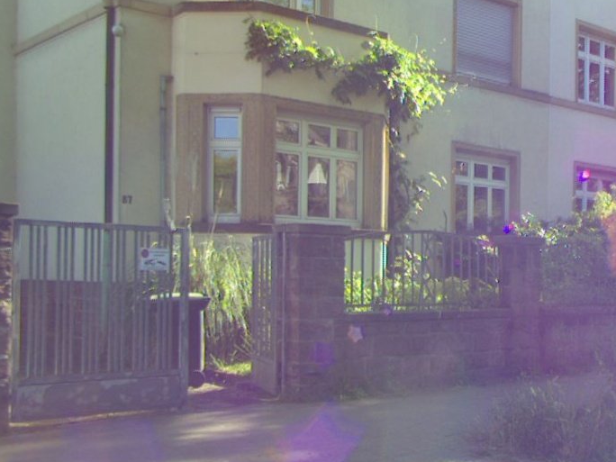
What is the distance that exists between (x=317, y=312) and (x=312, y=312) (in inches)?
2.5

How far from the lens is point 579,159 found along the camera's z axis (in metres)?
20.2

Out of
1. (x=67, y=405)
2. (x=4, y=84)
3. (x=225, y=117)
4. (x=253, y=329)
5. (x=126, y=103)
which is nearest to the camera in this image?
(x=67, y=405)

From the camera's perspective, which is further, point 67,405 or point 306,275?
point 306,275

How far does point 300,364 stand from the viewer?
929cm

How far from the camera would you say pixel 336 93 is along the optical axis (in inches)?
561

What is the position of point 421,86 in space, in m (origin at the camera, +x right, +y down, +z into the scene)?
(2.08, -2.49, 16.09)

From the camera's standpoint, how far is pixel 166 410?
8.48 meters

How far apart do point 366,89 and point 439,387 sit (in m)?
6.26

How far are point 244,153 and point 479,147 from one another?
6495 mm

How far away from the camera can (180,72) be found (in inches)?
548

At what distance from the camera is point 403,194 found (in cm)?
1642

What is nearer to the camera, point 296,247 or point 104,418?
point 104,418

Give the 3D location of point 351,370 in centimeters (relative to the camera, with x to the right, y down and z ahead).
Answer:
(49, 145, 963)

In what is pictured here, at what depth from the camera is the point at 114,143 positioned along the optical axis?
44.8 ft

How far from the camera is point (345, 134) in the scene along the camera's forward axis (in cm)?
1647

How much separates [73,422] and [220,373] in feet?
11.0

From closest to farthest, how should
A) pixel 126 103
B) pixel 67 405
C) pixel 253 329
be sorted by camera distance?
pixel 67 405 → pixel 253 329 → pixel 126 103

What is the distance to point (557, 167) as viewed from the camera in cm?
1967

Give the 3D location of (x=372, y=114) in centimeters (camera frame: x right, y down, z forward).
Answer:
(109, -184, 1485)

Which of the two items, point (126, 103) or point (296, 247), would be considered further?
point (126, 103)

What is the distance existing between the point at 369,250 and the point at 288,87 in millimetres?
2875

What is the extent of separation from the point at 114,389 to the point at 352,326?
2.64 meters
